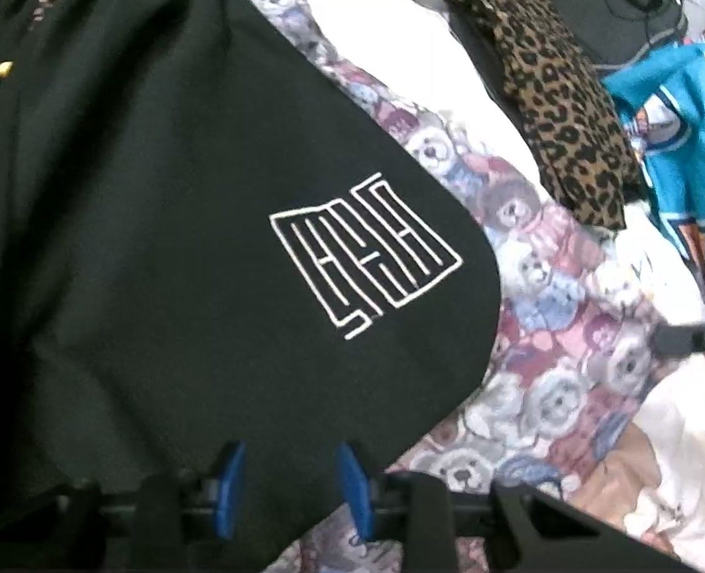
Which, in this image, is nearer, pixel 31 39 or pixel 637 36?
pixel 31 39

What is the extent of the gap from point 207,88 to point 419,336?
184mm

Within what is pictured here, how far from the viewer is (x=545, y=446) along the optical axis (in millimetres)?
243

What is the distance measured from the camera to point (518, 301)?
28.7 centimetres

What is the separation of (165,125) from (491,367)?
220 mm

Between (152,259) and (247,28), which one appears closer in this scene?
(152,259)

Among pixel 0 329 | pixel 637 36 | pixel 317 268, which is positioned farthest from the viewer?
pixel 637 36

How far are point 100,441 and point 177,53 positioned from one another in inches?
9.06

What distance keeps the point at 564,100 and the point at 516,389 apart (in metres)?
0.300

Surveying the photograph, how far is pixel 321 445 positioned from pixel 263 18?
30.4 centimetres

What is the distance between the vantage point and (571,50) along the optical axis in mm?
460

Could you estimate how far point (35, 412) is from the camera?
14.0 cm

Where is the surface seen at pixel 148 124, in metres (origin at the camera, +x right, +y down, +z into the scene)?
(-0.103, -0.087, 0.221)

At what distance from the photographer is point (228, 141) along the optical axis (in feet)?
0.789

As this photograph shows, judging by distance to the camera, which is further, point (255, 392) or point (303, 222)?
point (303, 222)

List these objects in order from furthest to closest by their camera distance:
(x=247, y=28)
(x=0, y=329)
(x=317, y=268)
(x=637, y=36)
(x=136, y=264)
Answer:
1. (x=637, y=36)
2. (x=247, y=28)
3. (x=317, y=268)
4. (x=136, y=264)
5. (x=0, y=329)

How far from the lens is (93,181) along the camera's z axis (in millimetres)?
193

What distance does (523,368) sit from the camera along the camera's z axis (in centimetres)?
26.2

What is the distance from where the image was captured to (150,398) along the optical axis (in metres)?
0.164

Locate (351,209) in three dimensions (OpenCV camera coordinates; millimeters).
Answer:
(0, -42, 259)

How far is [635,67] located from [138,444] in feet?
2.292

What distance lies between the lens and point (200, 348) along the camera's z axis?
18.2 cm

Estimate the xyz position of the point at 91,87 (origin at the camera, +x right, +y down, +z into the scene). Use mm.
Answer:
(-134, -112, 210)
